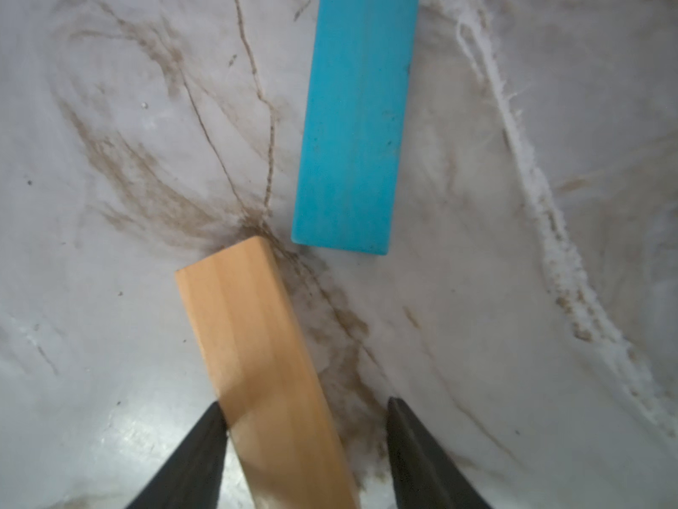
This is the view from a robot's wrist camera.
Let me know whether the surface at (298, 162) is farther from the camera than 3 inches.
Yep
How much further from the lens than the tan block at (255, 352) is the surface at (442, 181)? Give it in inches.
0.8
Quick check: how far is the tan block at (255, 352) from the surface at (573, 242)? Give it in inches.
4.2
I need to know: is the surface at (557, 312) over 8.1 inches from the camera?
Nope
Distance between the surface at (557, 312) and the surface at (159, 125) please
Give it in inches.
5.8
Camera distance of the surface at (573, 242)? Give it in inches.
4.0
Estimate the camera's range to the surface at (618, 26). Give it in inches.
4.0
In this picture, how far from the camera is the surface at (159, 125)? Give it in inches.
3.8
